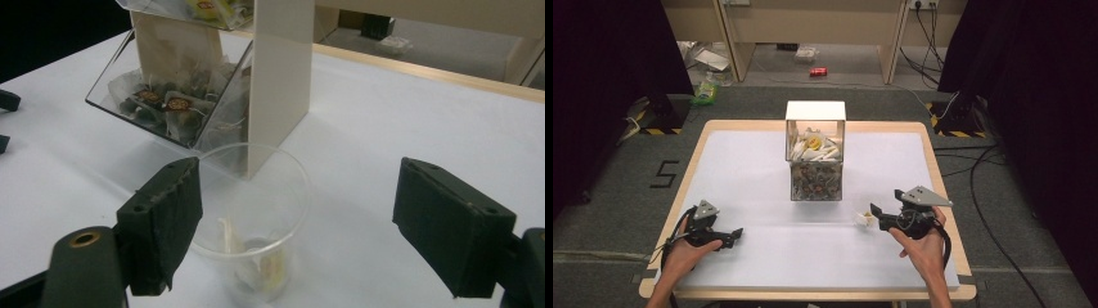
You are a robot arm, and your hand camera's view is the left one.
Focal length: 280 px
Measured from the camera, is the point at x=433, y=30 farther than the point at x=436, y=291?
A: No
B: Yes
B

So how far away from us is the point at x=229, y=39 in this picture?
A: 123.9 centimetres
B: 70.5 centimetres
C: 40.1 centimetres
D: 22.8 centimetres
D

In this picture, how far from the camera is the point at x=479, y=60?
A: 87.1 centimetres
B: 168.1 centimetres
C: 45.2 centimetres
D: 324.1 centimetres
B

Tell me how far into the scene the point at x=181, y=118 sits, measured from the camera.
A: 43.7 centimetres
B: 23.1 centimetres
B

